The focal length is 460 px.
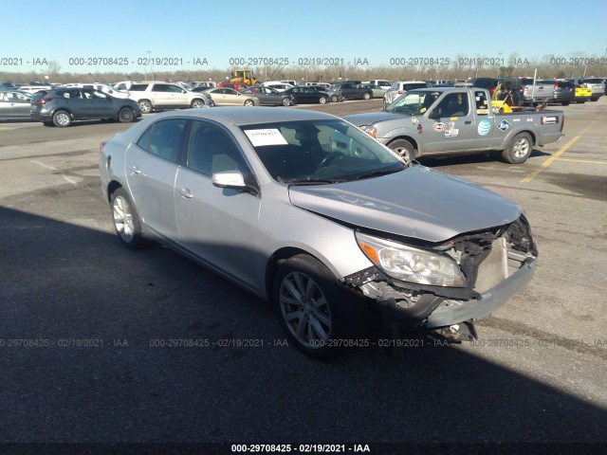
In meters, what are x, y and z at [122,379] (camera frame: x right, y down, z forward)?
(-1.20, 1.01, 3.02)

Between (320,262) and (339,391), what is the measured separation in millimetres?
825

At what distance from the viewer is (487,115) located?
10.2 metres

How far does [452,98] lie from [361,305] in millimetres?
8500

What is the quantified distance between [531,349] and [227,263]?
2395 millimetres

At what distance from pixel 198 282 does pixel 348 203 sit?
6.66 ft

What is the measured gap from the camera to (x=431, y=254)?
2787 mm

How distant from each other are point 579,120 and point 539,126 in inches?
549

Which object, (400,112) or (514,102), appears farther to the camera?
(514,102)

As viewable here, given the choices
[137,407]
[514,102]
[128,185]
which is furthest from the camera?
[514,102]

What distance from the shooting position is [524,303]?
13.1 ft

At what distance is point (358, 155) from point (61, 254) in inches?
141

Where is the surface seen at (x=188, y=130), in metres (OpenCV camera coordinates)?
(-1.09, -0.92, 4.30)

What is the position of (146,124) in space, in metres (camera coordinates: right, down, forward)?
(-1.74, -1.14, 5.05)

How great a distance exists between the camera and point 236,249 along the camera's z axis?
11.7 ft

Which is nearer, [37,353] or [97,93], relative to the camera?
[37,353]

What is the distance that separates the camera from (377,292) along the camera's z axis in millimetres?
2764

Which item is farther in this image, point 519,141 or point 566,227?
point 519,141

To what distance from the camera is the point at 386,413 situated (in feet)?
8.80

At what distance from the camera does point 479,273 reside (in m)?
2.99

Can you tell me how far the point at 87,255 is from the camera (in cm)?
520

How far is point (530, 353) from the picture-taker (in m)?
3.26

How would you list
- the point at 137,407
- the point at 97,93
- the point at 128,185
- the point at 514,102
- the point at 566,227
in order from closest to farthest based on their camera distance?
the point at 137,407
the point at 128,185
the point at 566,227
the point at 514,102
the point at 97,93
